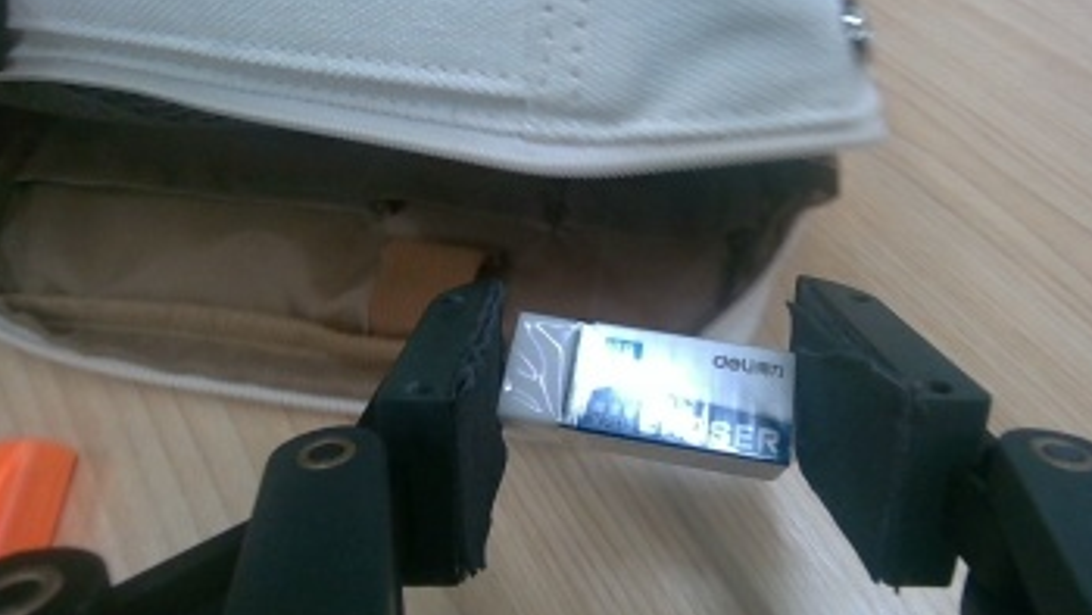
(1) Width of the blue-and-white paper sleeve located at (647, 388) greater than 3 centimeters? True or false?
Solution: false
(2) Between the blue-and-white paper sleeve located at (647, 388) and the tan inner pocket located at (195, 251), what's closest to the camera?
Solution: the blue-and-white paper sleeve
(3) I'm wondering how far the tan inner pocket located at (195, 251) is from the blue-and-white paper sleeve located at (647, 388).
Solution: 138 millimeters
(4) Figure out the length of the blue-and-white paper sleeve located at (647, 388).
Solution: 27 millimeters
